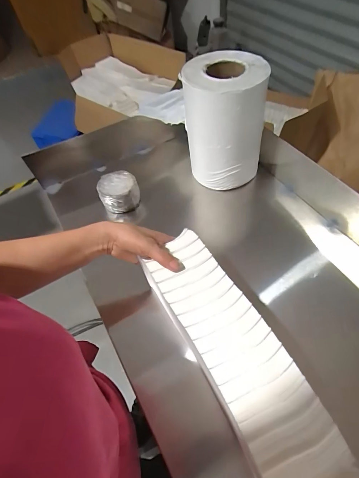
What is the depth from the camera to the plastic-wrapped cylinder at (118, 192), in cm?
62.7
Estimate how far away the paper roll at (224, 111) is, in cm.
59.7
